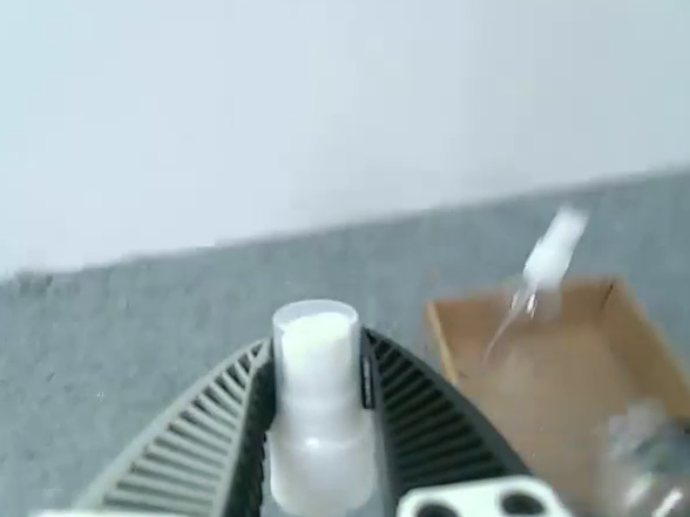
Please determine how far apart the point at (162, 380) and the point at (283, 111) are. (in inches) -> 11.4
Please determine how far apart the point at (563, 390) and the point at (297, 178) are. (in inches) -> 13.7
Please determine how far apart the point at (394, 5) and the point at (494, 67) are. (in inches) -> 5.0
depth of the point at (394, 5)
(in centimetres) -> 49.7
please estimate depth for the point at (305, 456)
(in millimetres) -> 125
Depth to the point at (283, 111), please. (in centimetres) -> 54.9
